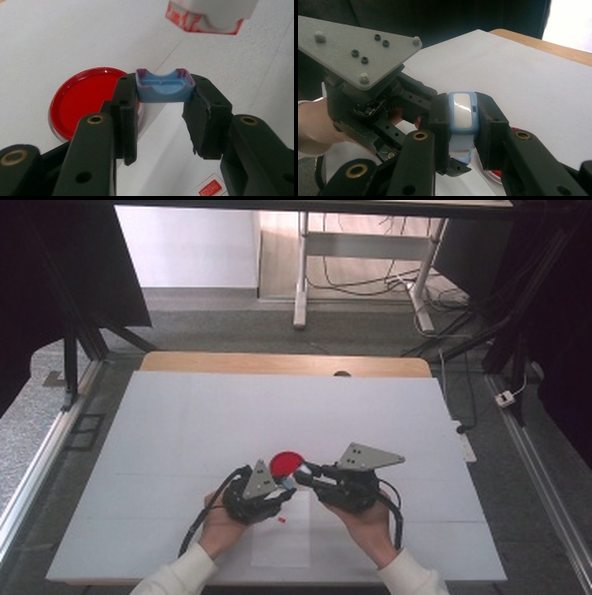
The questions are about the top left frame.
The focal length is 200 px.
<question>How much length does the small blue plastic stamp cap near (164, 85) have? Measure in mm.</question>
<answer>23 millimetres</answer>
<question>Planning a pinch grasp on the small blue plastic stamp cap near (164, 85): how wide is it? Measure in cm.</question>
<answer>1.2 centimetres</answer>
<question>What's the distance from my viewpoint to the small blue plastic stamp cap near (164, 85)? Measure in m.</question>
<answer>0.083 metres</answer>
